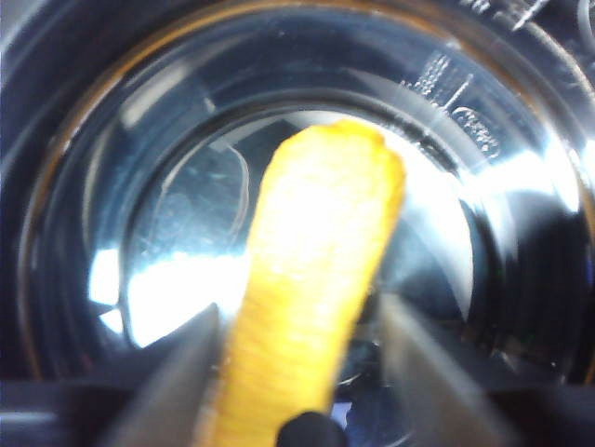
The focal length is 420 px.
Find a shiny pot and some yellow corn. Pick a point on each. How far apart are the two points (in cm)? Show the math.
Shiny pot: at (521, 186), depth ≈ 13.4 cm
Yellow corn: at (316, 280), depth ≈ 10.1 cm
Offset across the image ≈ 7.1 cm
Depth offset = 13.4 - 10.1 = 3.3 cm
Straight-line distance = sqrt(offset across the image^2 + depth offset^2) = sqrt(7.1^2 + 3.3^2) = 7.8 cm
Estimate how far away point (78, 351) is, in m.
0.136
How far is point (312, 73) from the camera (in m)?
0.142
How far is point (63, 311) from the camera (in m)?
0.135
